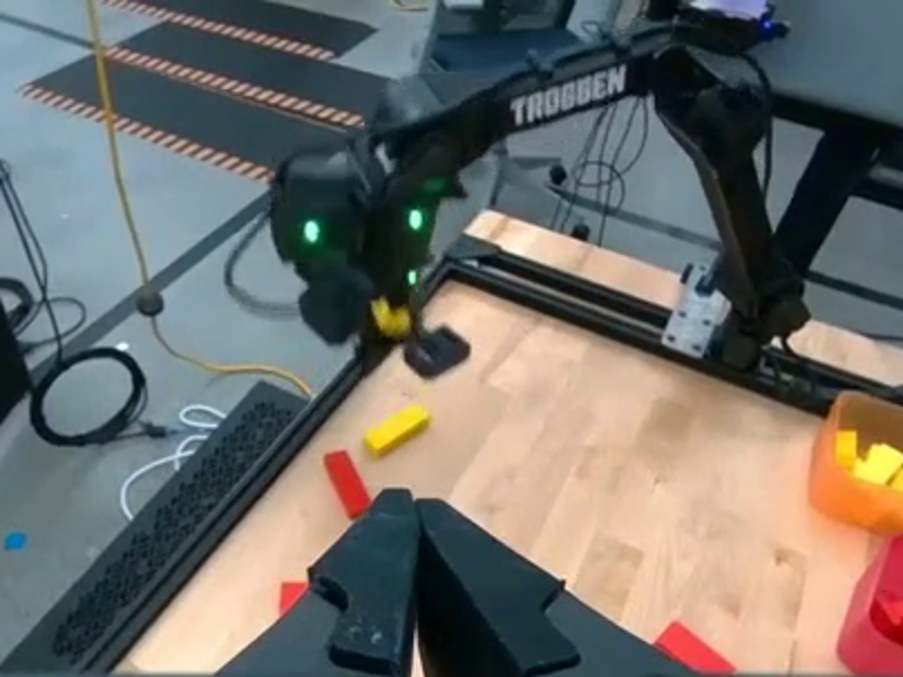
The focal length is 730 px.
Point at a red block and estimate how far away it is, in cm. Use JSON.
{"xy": [343, 477], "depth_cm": 73.6}
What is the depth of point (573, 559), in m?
0.69
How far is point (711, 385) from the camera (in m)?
0.86
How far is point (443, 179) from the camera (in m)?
0.56
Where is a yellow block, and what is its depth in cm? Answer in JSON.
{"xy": [407, 421], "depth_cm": 78.3}
